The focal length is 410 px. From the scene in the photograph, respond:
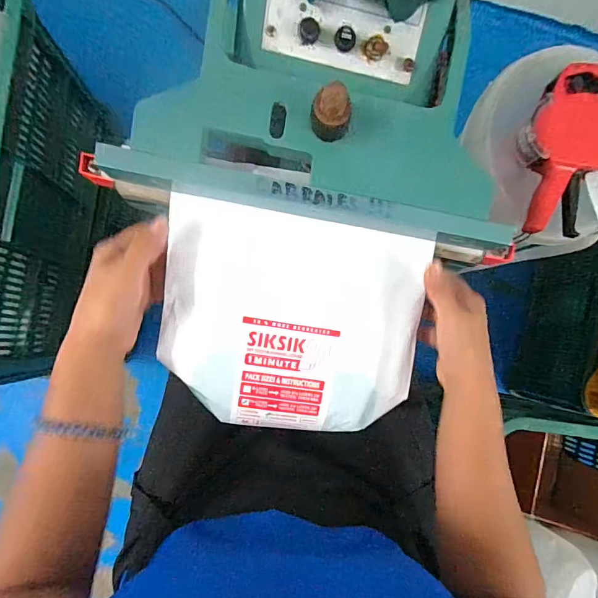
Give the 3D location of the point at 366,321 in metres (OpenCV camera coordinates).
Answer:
(0.068, 0.025, 0.403)

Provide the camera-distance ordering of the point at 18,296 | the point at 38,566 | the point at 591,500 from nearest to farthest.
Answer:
1. the point at 38,566
2. the point at 18,296
3. the point at 591,500

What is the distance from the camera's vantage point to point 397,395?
40.8 cm

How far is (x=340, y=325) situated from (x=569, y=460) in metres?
0.715

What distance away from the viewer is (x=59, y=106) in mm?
633

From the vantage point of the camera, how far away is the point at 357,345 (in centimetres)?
40.1

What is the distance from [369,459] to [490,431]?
128mm

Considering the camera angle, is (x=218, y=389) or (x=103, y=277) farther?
(x=218, y=389)

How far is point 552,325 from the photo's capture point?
3.136ft

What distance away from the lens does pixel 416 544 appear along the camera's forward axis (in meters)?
0.372

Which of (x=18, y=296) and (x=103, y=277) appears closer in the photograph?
(x=103, y=277)

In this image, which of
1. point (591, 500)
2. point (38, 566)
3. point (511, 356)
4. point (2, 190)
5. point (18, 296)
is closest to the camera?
point (38, 566)

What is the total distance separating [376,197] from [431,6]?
16.0 cm

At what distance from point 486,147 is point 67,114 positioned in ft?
1.981

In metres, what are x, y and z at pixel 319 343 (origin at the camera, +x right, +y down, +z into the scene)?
(0.022, 0.046, 0.398)

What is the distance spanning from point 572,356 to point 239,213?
86.4 cm

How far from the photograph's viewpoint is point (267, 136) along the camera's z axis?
0.362 metres

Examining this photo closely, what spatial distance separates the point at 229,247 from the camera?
1.296 ft

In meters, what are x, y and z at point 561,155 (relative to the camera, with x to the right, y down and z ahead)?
(0.368, -0.195, 0.583)

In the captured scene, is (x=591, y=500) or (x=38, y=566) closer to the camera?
(x=38, y=566)

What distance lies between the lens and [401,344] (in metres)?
0.405

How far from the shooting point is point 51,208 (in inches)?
25.19

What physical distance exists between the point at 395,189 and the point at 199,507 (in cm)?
36.1
